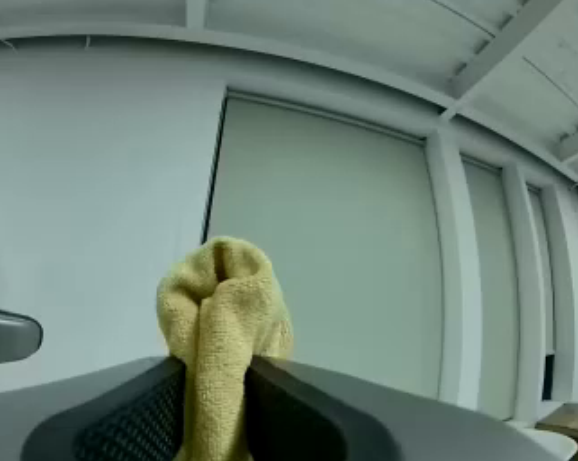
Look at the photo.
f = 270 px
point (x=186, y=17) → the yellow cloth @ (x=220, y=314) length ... 1.83 m
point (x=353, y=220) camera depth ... 1.71 m
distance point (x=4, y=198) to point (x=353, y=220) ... 1.98 m
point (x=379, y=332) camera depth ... 1.57 m
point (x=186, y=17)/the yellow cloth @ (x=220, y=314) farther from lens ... Point (x=186, y=17)
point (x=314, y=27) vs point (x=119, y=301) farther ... Point (x=314, y=27)
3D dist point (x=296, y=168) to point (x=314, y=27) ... 0.93 m
